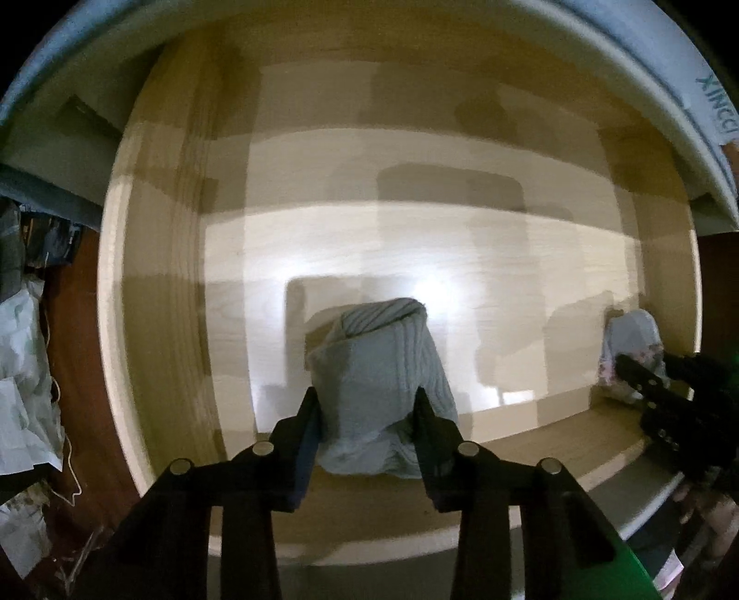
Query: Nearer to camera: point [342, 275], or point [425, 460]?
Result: point [425, 460]
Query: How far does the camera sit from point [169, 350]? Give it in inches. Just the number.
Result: 4.6
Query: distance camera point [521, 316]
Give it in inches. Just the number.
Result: 6.7
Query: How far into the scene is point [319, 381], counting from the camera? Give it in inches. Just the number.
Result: 4.5
